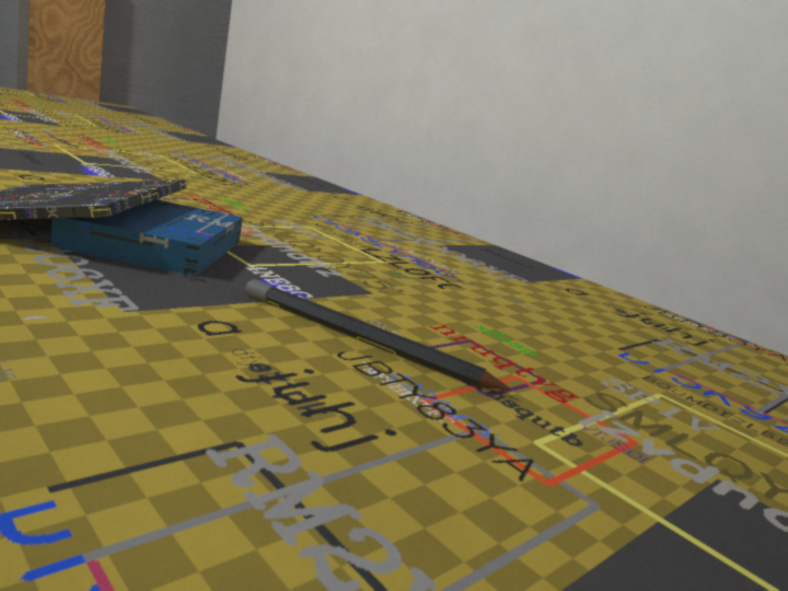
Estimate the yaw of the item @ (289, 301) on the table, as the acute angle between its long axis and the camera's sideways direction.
~28°.

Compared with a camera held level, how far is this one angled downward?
~17°.

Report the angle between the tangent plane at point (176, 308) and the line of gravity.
~90°.

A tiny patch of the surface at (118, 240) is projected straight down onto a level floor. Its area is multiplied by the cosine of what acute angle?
~90°.

